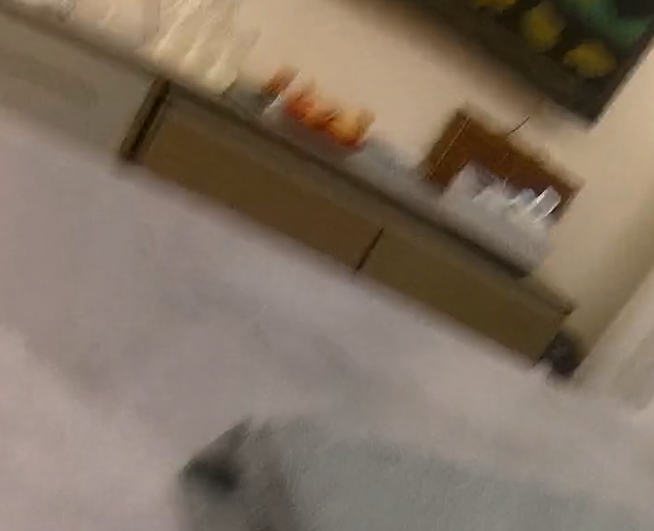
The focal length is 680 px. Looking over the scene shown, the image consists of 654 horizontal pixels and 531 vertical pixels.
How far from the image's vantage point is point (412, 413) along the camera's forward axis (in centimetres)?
48.3

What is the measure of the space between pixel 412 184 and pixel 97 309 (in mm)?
1442

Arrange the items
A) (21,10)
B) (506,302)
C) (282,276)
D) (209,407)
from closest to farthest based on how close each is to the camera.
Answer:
(209,407) → (282,276) → (21,10) → (506,302)

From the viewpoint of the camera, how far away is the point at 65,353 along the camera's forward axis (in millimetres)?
323

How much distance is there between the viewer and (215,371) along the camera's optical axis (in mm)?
388

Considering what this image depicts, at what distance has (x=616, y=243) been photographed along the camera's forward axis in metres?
2.176

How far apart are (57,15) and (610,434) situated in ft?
4.662

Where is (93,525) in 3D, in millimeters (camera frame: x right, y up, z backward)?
(-90, -90, -232)

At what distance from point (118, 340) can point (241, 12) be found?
65.85 inches

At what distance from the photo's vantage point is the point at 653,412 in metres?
1.889

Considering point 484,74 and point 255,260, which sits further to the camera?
point 484,74

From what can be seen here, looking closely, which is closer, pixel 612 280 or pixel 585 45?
pixel 585 45

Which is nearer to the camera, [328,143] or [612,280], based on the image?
[328,143]

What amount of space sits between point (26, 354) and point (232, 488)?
0.390ft

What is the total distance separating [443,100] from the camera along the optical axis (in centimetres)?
198.5

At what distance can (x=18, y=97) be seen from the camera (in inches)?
57.80

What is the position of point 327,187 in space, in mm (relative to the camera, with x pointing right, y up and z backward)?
(-3, 180, -1588)

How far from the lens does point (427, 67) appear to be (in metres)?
1.946

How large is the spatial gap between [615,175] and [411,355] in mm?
1771

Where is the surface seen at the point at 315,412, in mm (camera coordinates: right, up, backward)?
(-8, -87, -404)

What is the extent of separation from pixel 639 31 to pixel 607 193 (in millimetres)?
557

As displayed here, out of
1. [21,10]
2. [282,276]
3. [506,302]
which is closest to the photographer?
[282,276]

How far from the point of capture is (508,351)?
1.755 metres
